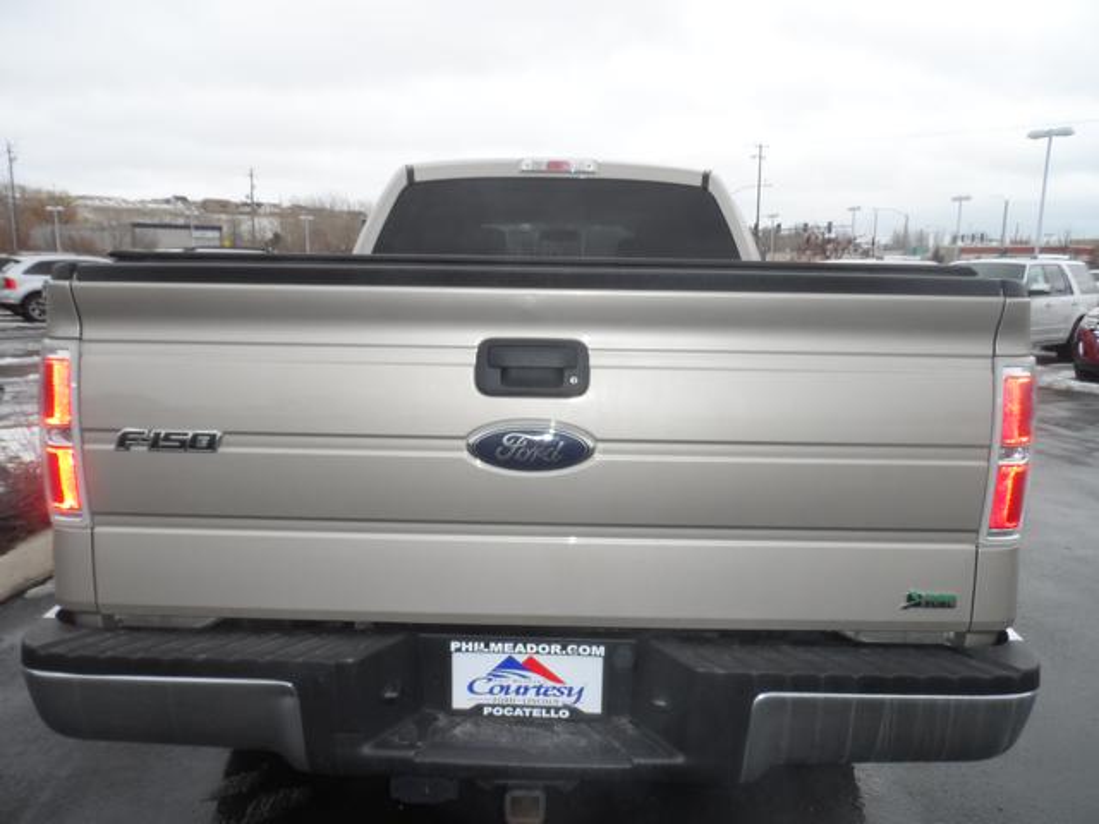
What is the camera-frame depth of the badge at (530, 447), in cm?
147.5
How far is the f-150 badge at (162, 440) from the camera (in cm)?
148.5
